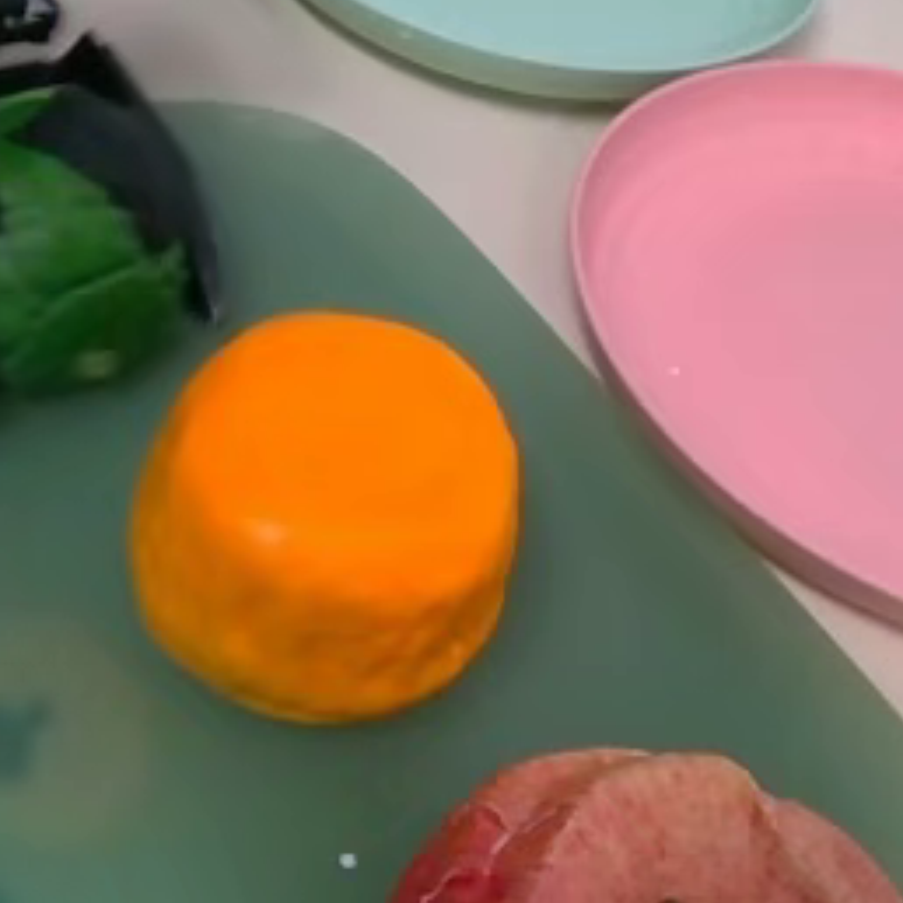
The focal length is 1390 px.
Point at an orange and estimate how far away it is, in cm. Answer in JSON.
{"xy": [323, 505], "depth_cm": 22.9}
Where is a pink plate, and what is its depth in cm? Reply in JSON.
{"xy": [806, 243], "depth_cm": 37.7}
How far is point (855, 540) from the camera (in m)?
0.305
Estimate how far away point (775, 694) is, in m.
0.278
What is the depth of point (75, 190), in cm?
27.1
